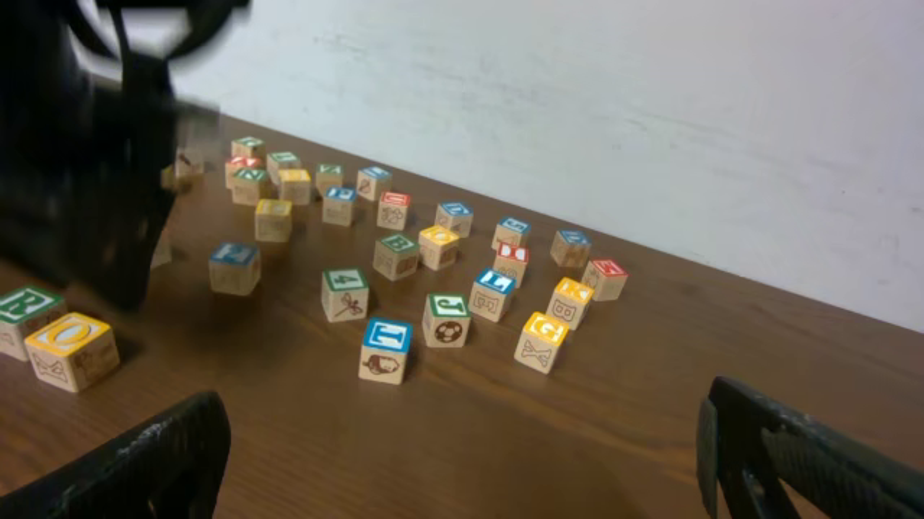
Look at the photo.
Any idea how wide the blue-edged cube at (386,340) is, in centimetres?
2.9 cm, roughly.
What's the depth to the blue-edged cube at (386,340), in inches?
It's roughly 12.4 in from the lens.
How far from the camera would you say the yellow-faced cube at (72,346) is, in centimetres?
The camera is 26.3 cm from the yellow-faced cube at (72,346).
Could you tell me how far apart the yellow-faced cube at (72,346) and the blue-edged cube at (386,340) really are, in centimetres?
Roughly 17.8 cm in a straight line.
